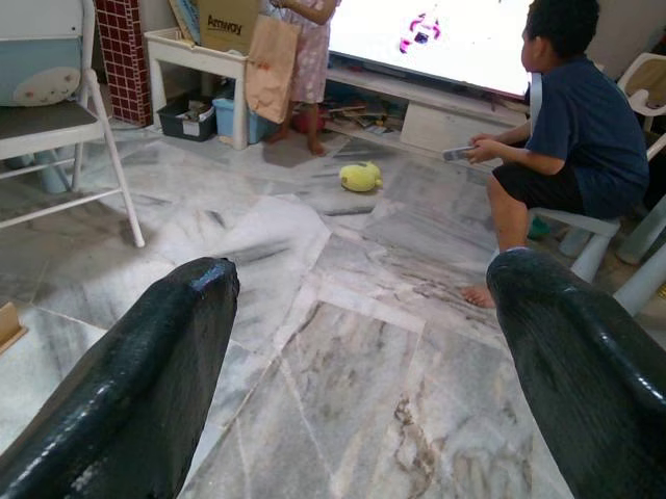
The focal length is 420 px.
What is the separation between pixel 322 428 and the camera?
918mm

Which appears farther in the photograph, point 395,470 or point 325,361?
point 325,361

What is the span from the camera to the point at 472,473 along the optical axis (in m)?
0.891

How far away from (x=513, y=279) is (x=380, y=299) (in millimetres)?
1196

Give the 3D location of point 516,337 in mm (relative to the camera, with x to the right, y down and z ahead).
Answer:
(39, 20, 90)

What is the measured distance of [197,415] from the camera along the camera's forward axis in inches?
3.12

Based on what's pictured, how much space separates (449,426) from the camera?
0.968 metres

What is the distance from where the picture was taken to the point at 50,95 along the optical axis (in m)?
1.052

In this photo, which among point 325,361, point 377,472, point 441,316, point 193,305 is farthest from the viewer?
point 441,316

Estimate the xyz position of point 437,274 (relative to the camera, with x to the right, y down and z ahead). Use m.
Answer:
(0.347, 0.102, 1.408)

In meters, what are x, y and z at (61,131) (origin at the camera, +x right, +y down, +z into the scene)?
(-0.657, -0.273, 1.011)

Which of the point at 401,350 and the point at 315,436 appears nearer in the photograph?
the point at 315,436

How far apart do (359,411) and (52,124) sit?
1004 millimetres

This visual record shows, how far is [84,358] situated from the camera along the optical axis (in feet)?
0.201

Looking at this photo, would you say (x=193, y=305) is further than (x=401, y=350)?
No

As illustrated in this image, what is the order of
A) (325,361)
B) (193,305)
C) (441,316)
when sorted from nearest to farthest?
(193,305) → (325,361) → (441,316)

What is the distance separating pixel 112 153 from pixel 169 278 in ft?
4.089

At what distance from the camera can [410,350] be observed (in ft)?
3.700

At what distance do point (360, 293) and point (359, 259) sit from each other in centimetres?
16.7

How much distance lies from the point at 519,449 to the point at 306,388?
503 mm

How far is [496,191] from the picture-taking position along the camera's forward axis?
50.12 inches

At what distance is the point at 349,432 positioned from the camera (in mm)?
920

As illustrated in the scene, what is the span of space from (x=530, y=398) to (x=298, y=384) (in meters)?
0.965
